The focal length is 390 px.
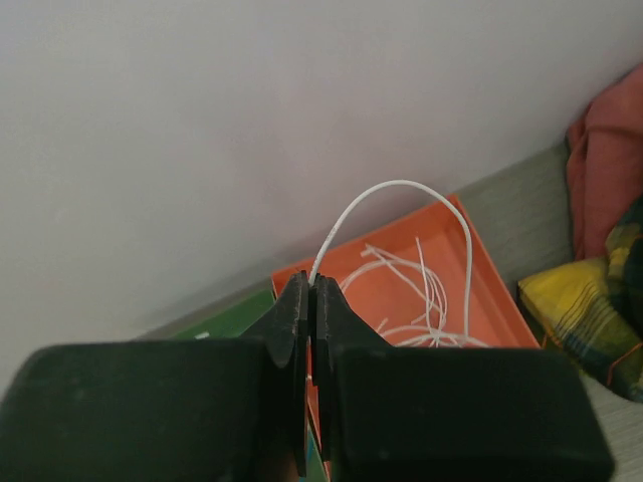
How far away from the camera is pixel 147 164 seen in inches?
9.83

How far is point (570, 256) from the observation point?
1.166ft

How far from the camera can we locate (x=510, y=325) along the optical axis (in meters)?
0.331

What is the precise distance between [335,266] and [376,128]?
0.147 m

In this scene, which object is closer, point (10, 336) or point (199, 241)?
point (199, 241)

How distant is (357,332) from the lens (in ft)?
0.295

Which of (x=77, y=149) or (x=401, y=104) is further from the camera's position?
(x=401, y=104)

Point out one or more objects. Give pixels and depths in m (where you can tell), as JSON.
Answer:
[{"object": "white strand", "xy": [402, 182]}, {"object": "orange bin", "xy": [492, 286], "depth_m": 0.337}, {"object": "yellow cloth", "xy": [583, 321], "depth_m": 0.272}]

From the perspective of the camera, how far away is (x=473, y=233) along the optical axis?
0.334m

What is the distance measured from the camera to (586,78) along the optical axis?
321 millimetres

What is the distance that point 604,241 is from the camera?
308 mm

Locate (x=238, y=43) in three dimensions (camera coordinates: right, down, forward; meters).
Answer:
(-0.044, -0.102, 0.202)

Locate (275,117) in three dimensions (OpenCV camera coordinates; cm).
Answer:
(-3.0, -7.8, 25.1)

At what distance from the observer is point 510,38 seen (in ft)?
0.845

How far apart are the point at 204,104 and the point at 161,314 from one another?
0.931 feet

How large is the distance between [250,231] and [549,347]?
0.870ft

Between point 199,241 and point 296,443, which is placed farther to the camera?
point 199,241

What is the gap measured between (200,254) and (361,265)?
6.16 inches
